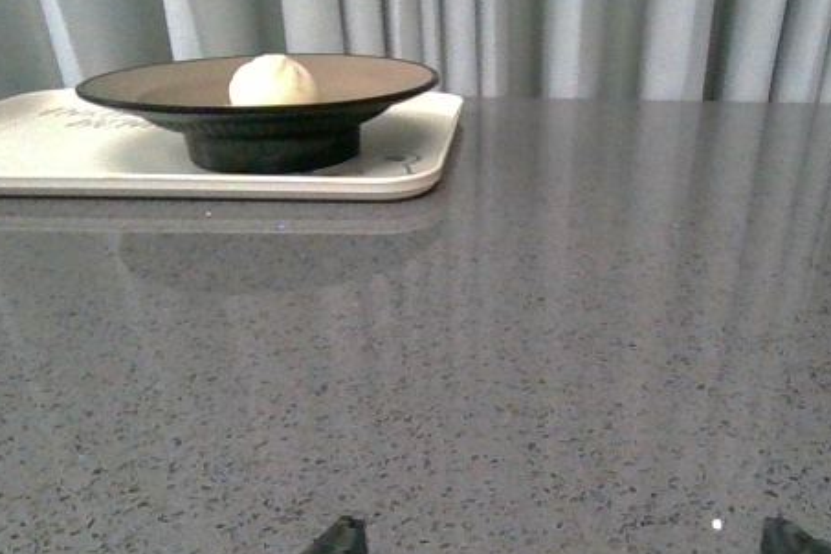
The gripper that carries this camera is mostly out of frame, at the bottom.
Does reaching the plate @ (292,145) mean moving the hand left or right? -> left
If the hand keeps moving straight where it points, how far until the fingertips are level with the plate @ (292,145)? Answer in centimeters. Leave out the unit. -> 37.0
